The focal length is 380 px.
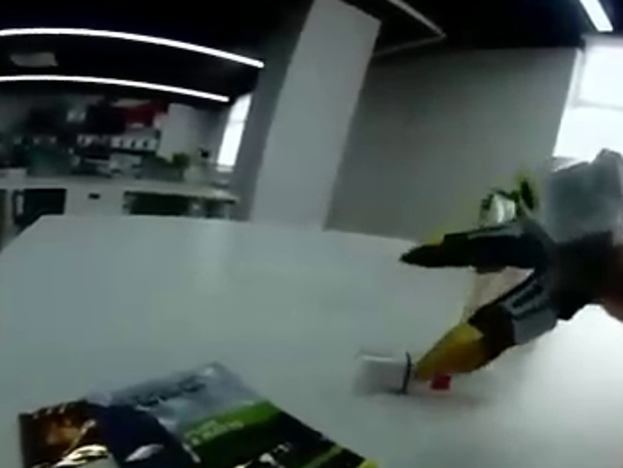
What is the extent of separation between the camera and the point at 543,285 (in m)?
0.21

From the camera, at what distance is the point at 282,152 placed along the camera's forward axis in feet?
10.19

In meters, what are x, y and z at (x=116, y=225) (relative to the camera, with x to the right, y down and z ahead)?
(-0.493, -0.046, 0.858)

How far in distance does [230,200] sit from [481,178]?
76.26 inches

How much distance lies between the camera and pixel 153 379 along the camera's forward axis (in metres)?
0.25

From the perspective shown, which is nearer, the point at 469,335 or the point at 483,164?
the point at 469,335

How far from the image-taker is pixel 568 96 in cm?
222.3

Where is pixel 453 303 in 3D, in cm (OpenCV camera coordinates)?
(24.9, 12.1, 62.7)

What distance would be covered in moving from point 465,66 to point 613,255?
3399 millimetres

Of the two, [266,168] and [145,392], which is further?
[266,168]

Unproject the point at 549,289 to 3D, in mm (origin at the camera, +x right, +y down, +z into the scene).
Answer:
(153, 32, 208)

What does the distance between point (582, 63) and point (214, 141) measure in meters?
4.99

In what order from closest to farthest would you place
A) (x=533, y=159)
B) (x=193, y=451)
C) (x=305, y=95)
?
(x=193, y=451), (x=533, y=159), (x=305, y=95)

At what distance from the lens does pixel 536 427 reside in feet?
0.78

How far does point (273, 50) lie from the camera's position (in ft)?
10.78

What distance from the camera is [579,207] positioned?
8.02 inches

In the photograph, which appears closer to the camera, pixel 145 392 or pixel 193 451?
pixel 193 451

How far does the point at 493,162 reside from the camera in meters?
2.69

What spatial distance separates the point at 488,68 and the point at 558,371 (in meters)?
3.17

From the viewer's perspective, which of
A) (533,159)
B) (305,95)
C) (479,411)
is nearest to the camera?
(479,411)

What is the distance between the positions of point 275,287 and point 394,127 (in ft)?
11.03

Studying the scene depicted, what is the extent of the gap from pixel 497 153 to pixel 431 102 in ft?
3.02

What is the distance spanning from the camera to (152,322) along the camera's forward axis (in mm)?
355
